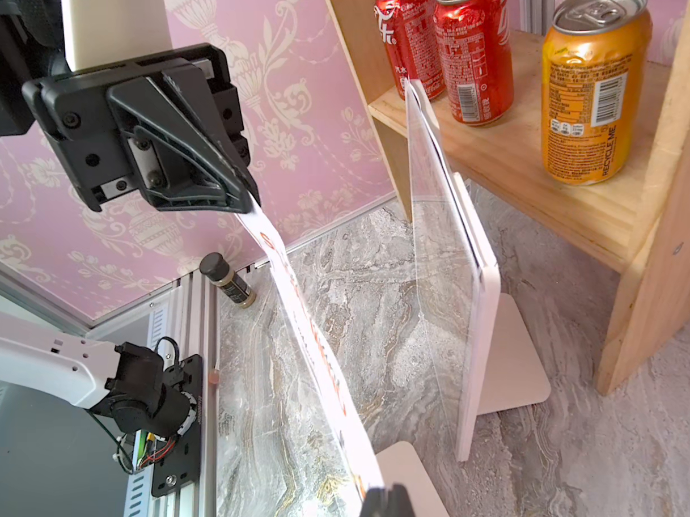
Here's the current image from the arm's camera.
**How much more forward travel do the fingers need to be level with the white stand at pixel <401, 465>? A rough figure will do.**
255 millimeters

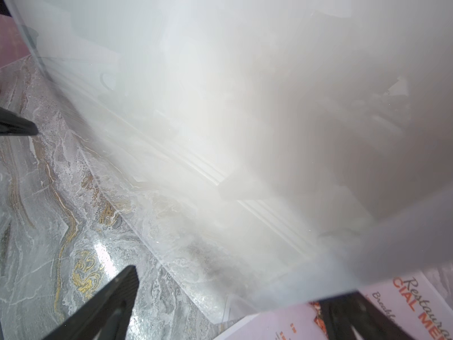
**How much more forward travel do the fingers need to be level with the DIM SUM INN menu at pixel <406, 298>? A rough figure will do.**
79 millimeters

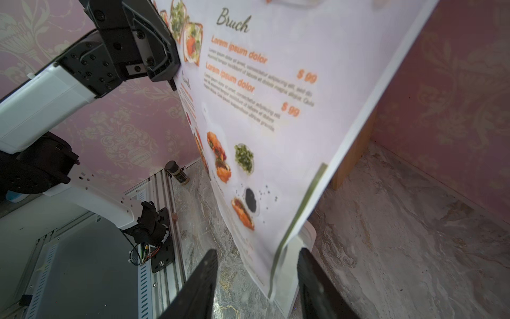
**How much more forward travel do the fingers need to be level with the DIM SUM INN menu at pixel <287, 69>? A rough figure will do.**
9 millimeters

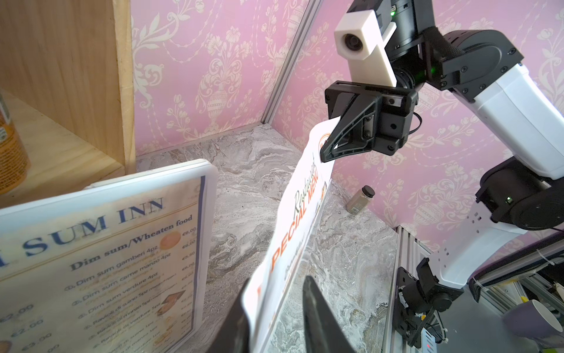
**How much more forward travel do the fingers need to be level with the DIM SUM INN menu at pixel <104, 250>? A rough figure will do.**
40 millimeters

